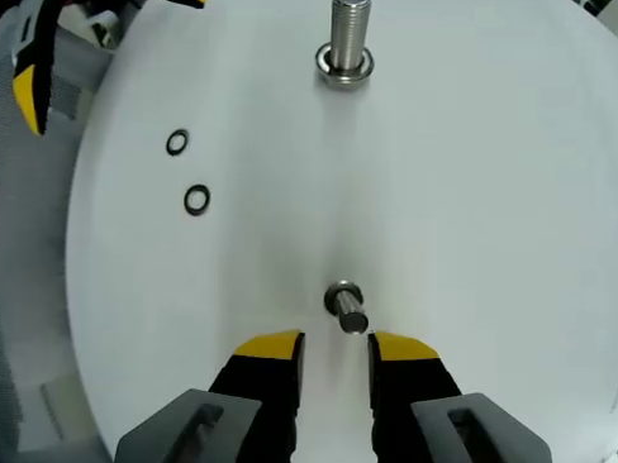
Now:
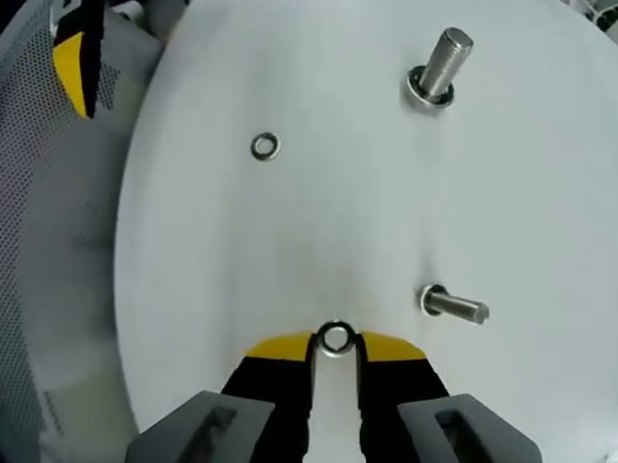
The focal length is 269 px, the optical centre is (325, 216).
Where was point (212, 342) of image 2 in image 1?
[140, 336]
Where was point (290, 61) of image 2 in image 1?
[213, 59]
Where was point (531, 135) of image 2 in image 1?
[483, 106]
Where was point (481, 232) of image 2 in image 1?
[415, 217]
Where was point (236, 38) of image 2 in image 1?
[170, 44]
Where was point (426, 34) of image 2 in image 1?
hidden
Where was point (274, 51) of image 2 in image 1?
[200, 51]
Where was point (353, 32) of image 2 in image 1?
[279, 21]
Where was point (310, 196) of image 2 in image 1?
[218, 189]
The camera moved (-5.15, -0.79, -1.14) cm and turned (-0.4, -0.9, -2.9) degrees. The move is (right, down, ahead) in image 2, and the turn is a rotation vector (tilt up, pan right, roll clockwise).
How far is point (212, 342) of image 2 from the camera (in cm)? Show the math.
In image 1: (140, 336)
Lens distortion: too large to triangulate
Depth ≈ 14.7 cm
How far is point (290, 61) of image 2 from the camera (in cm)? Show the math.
In image 1: (213, 59)
Lens distortion: too large to triangulate
Depth ≈ 18.2 cm
